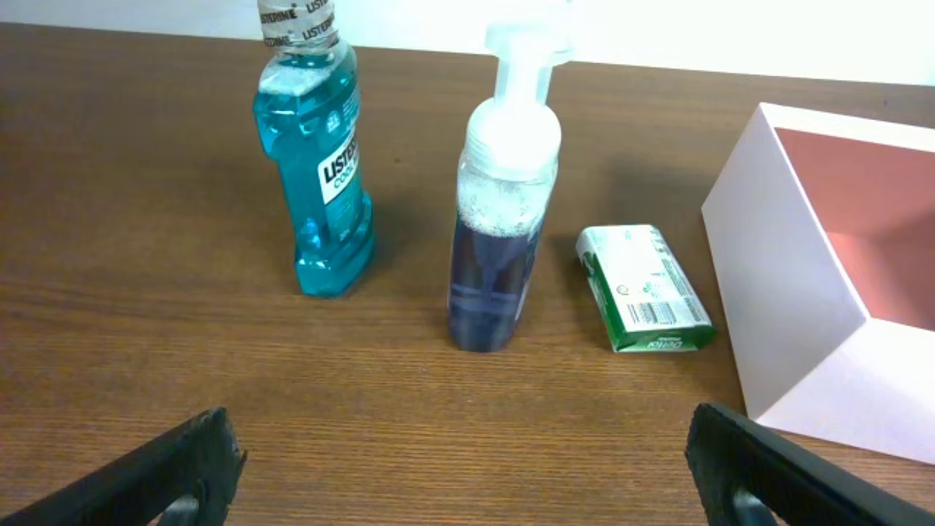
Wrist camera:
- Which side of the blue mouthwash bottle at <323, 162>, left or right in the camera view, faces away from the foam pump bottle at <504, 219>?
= left
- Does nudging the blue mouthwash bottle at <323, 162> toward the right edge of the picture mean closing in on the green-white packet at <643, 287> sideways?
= yes
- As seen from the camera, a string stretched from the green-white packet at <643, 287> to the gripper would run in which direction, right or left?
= left
